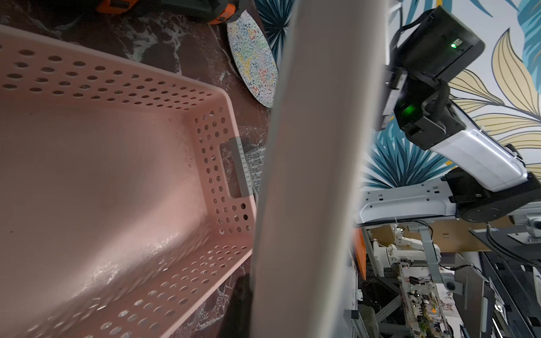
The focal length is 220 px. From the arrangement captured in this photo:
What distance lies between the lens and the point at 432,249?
0.85m

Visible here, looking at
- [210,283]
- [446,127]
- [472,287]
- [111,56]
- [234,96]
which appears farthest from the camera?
[472,287]

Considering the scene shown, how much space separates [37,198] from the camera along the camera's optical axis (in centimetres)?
17.2

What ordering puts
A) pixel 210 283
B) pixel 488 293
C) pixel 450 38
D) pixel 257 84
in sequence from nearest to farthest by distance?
pixel 210 283 → pixel 450 38 → pixel 257 84 → pixel 488 293

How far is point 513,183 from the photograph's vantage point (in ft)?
1.35

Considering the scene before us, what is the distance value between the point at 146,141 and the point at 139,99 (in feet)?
0.17

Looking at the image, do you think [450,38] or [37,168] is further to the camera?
[450,38]

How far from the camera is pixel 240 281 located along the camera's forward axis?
88 mm

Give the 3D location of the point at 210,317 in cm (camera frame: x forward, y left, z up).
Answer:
(30.9, 8.5, -19.4)

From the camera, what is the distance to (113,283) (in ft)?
0.69

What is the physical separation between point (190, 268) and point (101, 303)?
0.09 m

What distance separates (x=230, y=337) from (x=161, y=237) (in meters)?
0.24

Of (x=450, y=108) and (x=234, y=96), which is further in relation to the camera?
(x=234, y=96)

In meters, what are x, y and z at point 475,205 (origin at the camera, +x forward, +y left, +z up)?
(0.451, -0.385, -0.064)

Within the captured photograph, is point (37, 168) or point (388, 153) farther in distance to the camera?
point (388, 153)

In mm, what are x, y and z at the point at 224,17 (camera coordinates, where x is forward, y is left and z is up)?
(423, 93, 283)

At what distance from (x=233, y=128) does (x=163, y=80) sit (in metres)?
0.11

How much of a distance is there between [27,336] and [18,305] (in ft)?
0.07

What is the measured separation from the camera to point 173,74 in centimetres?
22.1

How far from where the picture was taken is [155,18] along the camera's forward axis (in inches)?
12.61

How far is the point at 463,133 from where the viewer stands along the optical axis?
347 mm

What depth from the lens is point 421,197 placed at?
0.50 metres

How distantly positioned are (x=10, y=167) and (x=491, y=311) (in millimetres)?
967
